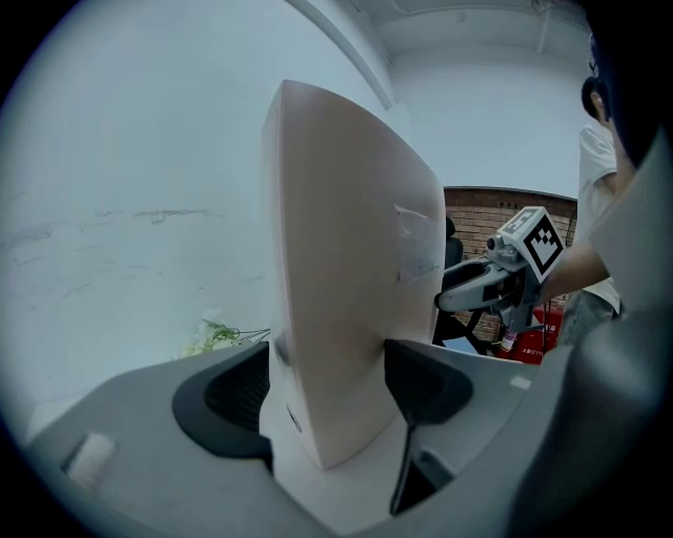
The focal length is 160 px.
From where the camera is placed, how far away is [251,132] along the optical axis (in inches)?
11.43

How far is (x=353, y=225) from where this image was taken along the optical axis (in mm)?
77

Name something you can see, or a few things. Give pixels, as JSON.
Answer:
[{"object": "faint rectangular sticker", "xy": [416, 246]}]

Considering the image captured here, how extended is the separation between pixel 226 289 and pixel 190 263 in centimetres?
9.3

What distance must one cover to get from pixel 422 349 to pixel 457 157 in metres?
1.667

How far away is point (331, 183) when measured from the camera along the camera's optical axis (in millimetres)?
66

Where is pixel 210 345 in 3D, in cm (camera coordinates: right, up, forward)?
(-18.4, -11.9, 18.7)

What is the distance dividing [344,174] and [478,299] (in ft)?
0.631

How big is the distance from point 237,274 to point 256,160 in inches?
10.83

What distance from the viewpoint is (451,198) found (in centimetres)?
119.2

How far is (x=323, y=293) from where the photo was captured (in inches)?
2.77

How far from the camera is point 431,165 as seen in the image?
43.85 inches

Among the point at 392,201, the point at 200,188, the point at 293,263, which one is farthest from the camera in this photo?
the point at 200,188

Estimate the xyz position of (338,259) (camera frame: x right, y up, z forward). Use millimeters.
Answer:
(2, 3, 73)

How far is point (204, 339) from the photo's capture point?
0.196m

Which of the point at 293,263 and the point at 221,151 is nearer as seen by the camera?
the point at 293,263

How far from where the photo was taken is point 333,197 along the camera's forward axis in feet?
0.223

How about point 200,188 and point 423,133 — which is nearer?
point 200,188
